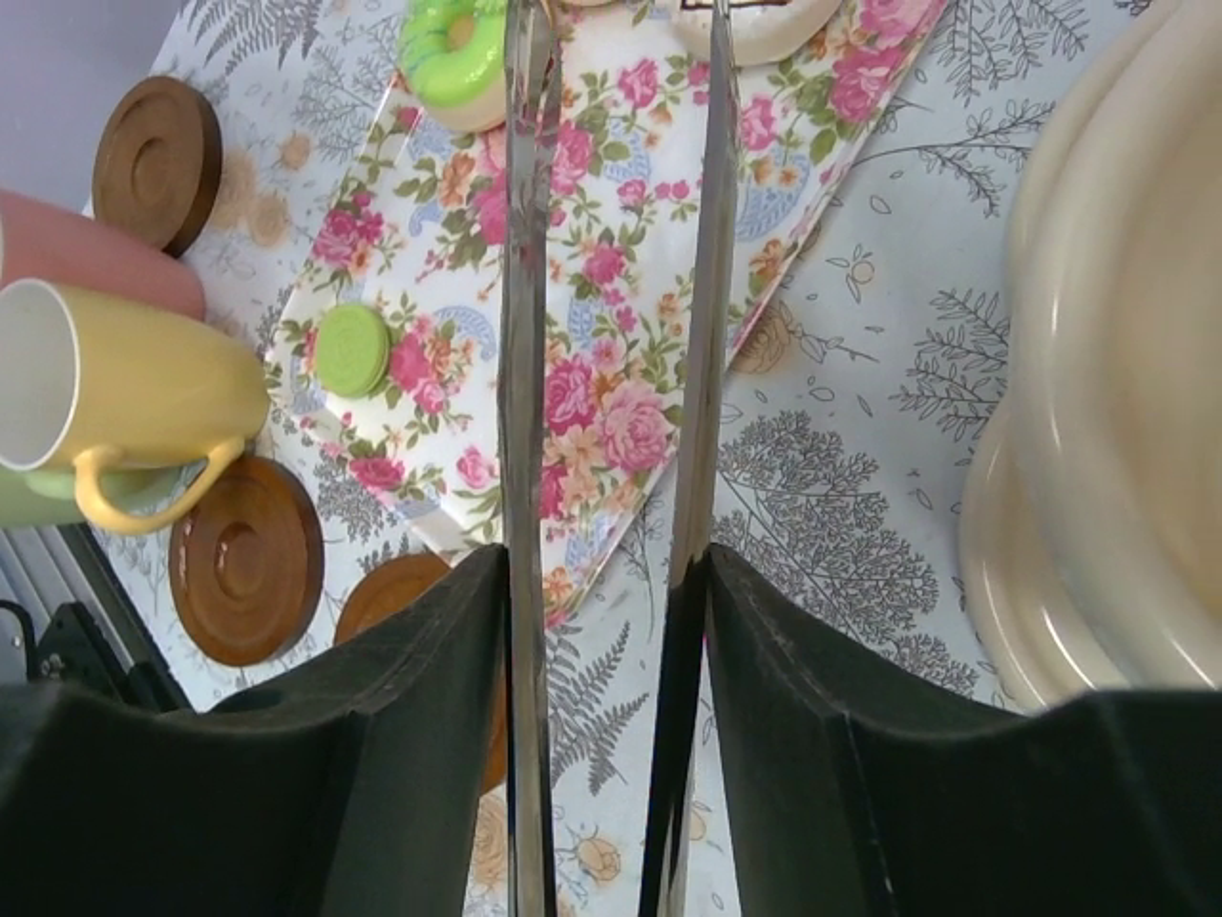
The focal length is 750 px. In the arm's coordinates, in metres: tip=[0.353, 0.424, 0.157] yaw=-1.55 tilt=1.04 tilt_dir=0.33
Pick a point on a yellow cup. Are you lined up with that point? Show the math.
Yellow cup: pixel (117, 383)
Where the gripper would land if lowered straight down: (782, 551)
Error right in the picture ≈ -0.255 m
Error up in the picture ≈ 0.069 m
Picture right, in the arm's axes = (cos(yaw), sin(yaw)) = (cos(-1.55), sin(-1.55)) = (0.021, -1.000)
Picture up, in the arm's axes = (-sin(yaw), cos(yaw)) = (1.000, 0.021)
Move = error right × picture right + error up × picture up = -0.255 × (0.021, -1.000) + 0.069 × (1.000, 0.021) = (0.064, 0.256) m
Goal = tip + move = (0.353, 0.424) + (0.064, 0.256) = (0.417, 0.680) m
Length of the move = √(0.064² + 0.256²) = 0.264 m
Lined up (within 0.02 m)? 0.264 ≥ 0.02, so no
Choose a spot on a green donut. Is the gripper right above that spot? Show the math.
Green donut: pixel (447, 71)
Where the gripper would land if lowered straight down: (782, 551)
Error right in the picture ≈ -0.120 m
Error up in the picture ≈ 0.193 m
Picture right, in the arm's axes = (cos(yaw), sin(yaw)) = (cos(-1.55), sin(-1.55)) = (0.021, -1.000)
Picture up, in the arm's axes = (-sin(yaw), cos(yaw)) = (1.000, 0.021)
Move = error right × picture right + error up × picture up = -0.120 × (0.021, -1.000) + 0.193 × (1.000, 0.021) = (0.190, 0.124) m
Goal = tip + move = (0.353, 0.424) + (0.190, 0.124) = (0.543, 0.548) m
Length of the move = √(0.190² + 0.124²) = 0.227 m
Lined up (within 0.02 m)? 0.227 ≥ 0.02, so no
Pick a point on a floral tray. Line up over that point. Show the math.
Floral tray: pixel (413, 228)
Where the gripper would land if lowered straight down: (782, 551)
Error right in the picture ≈ -0.167 m
Error up in the picture ≈ 0.149 m
Picture right, in the arm's axes = (cos(yaw), sin(yaw)) = (cos(-1.55), sin(-1.55)) = (0.021, -1.000)
Picture up, in the arm's axes = (-sin(yaw), cos(yaw)) = (1.000, 0.021)
Move = error right × picture right + error up × picture up = -0.167 × (0.021, -1.000) + 0.149 × (1.000, 0.021) = (0.145, 0.170) m
Goal = tip + move = (0.353, 0.424) + (0.145, 0.170) = (0.498, 0.594) m
Length of the move = √(0.145² + 0.170²) = 0.223 m
Lined up before the move (within 0.02 m)? 0.223 ≥ 0.02, so no
